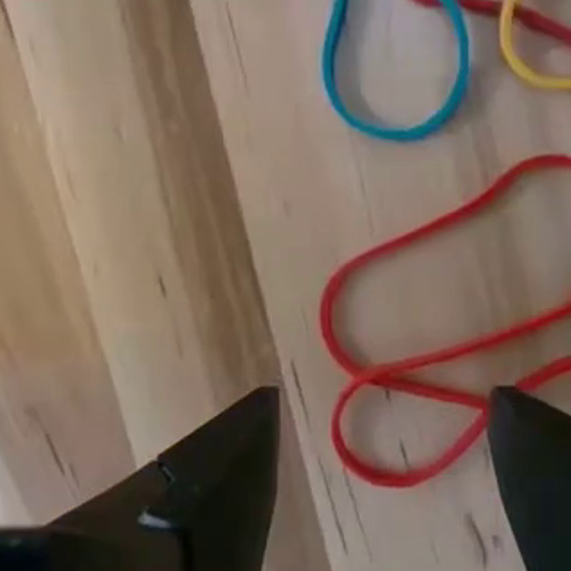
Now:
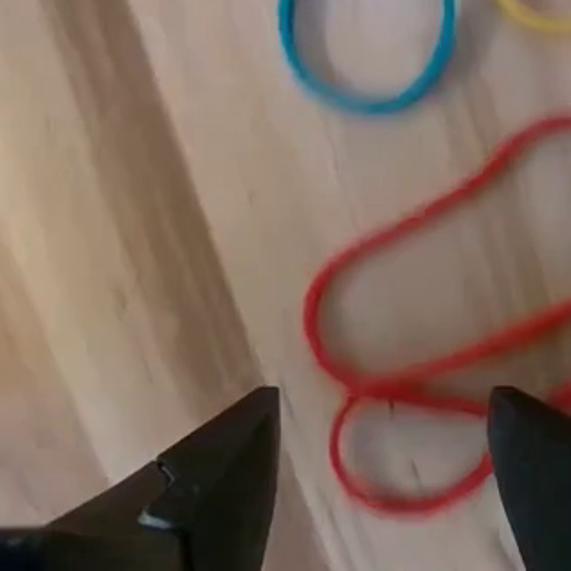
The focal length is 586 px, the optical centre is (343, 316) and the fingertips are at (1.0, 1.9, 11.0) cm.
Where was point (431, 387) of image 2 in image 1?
[425, 377]
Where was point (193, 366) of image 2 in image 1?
[220, 347]
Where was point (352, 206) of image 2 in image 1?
[371, 219]
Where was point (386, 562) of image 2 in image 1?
[373, 530]
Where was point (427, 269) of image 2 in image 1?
[429, 275]
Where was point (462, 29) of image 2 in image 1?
[473, 78]
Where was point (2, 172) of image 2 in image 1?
[72, 165]
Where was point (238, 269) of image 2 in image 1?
[267, 265]
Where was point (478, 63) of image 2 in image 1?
[483, 107]
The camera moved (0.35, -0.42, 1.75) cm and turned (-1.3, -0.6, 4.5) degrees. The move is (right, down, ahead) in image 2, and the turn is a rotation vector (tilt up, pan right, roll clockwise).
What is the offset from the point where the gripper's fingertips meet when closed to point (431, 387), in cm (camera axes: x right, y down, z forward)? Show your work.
In image 1: (425, 377)
Lens distortion: small
Corrected for the turn = (425, 377) rotated by (1.3, 0.6, -4.5) degrees = (435, 357)
Shift in y = 357 - 387 = -30 px
Pixels from centre = 357 - 316 = 41 px
Depth = (focal length × move down - pixels from centre × move ahead) / shift = (586 × (-0.42) - 41 × 1.75) / (-30) = (-246.12 - 71.75) / (-30) = -317.87 / (-30) = 10.6 cm
Right of the camera = (x - centre x) × depth / focal length = (431 - 343) × 10.6 / 586 = 1.6 cm
Down from the camera = (y - centre y) × depth / focal length = (387 - 316) × 10.6 / 586 = 1.3 cm
From the fingertips = (right, down, depth) - fingertips = (1.6, 1.3, 10.6) - (1.0, 1.9, 11.0) = (0.6, -0.6, -0.4) cm
Between the fingers? yes
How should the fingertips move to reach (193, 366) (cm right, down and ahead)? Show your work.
In image 1: (220, 347)
Lens distortion: small
Corrected for the turn = (220, 347) rotated by (1.3, 0.6, -4.5) degrees = (229, 343)
Shift in x = 229 - 193 = 36 px
Pixels from centre = 229 - 343 = -114 px
Depth = (focal length × move right - pixels from centre × move ahead) / shift = (586 × 0.35 - (-114) × 1.75) / 36 = (205.1 - (-199.5)) / 36 = 404.6 / 36 = 11.2 cm
Right of the camera = (x - centre x) × depth / focal length = (193 - 343) × 11.2 / 586 = -2.9 cm
Down from the camera = (y - centre y) × depth / focal length = (366 - 316) × 11.2 / 586 = 1.0 cm
From the fingertips = (right, down, depth) - fingertips = (-2.9, 1.0, 11.2) - (1.0, 1.9, 11.0) = (-3.9, -0.9, 0.2) cm
Between the fingers? maybe
